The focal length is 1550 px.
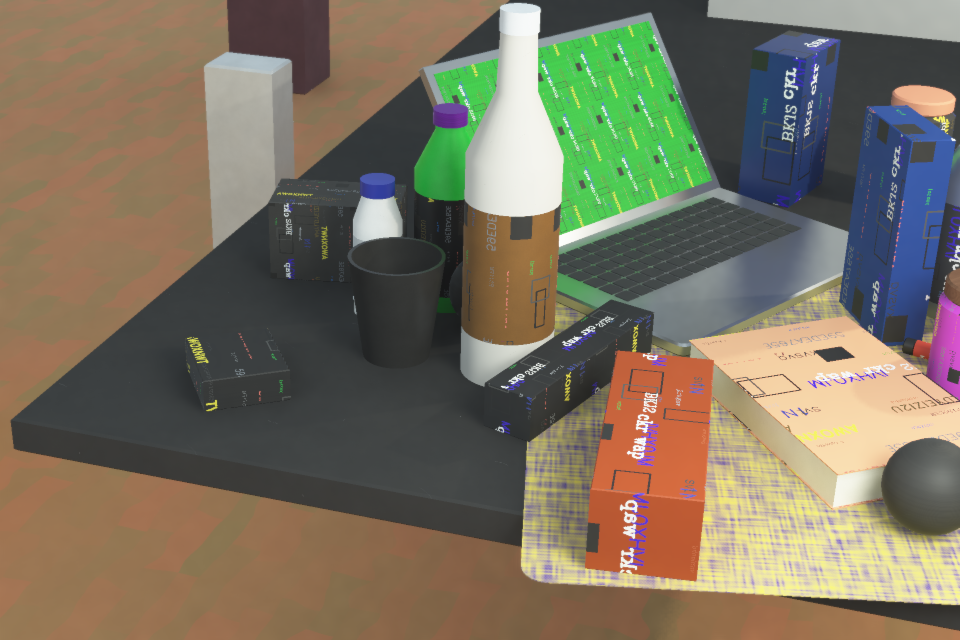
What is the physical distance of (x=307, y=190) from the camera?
4.686ft

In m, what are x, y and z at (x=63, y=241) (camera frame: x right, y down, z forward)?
(-0.833, -0.157, 3.104)

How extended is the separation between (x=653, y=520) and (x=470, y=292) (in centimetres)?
29.8

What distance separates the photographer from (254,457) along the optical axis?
3.754ft

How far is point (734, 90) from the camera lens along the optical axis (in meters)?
2.003

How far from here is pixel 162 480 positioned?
230.3 cm

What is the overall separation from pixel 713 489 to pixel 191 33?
366.3 centimetres

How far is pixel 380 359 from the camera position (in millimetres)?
1276

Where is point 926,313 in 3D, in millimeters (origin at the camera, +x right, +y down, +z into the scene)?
(383, -6, 1331)

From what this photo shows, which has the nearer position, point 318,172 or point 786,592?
point 786,592

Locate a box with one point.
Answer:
(895,222)

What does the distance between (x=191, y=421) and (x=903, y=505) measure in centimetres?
52.9

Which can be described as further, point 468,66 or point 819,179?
point 819,179

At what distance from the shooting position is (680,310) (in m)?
1.365

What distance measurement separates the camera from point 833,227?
1551 mm

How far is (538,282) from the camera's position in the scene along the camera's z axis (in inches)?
47.81

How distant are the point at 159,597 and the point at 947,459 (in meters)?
1.271

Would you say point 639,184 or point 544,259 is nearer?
point 544,259
